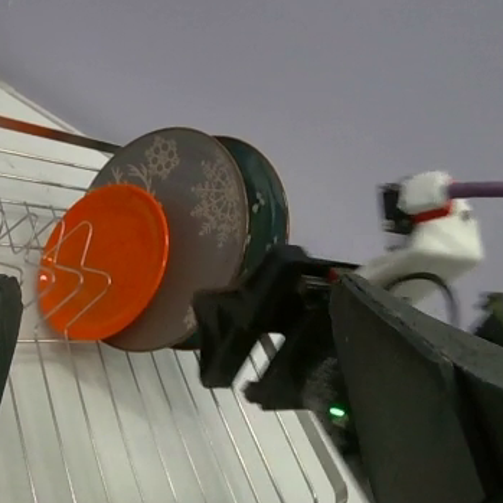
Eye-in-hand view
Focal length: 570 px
### which way from the orange plate at <111, 234> is the gripper in the image, left or right?
right

### Judging by the camera view, is the grey deer-print plate at <179, 165> farther away than 17 centimetres from the gripper's fingertips, straight-line? (Y/N)
Y

